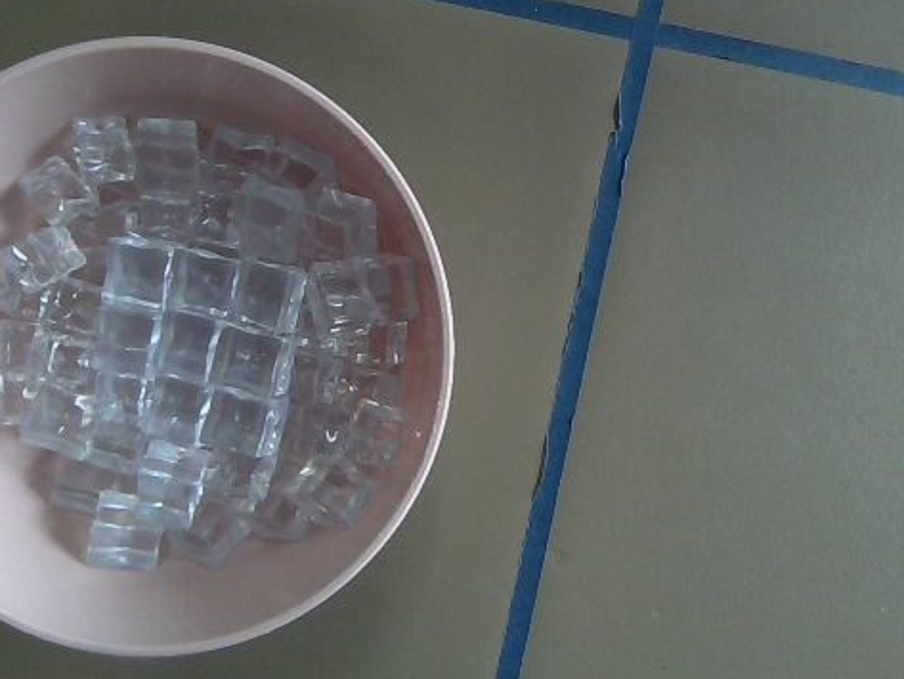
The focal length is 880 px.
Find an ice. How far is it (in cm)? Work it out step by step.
Location: (58, 194)
Opposite edges: (41, 165), (74, 217)
Size in pixels = sqrt((74 - 41)^2 + (217 - 165)^2) = 62 px
Physical size ≈ 2.2 cm
Depth = focal length * physical size / size in pixels = 880 * 2.2 / 62 = 31.2 cm
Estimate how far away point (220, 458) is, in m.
0.333
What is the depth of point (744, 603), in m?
0.380
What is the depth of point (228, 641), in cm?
29.4
